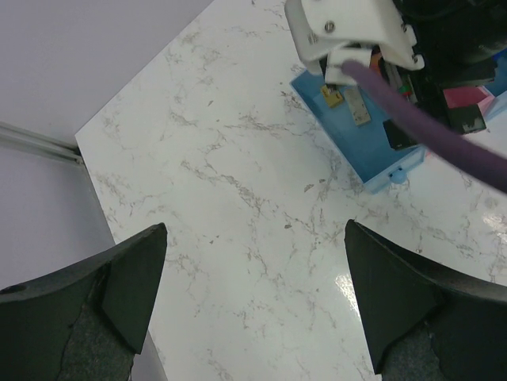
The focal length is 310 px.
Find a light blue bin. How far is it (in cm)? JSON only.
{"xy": [365, 148], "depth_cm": 41.2}
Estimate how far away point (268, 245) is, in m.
0.45
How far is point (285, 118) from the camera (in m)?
0.47
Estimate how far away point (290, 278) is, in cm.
42.6
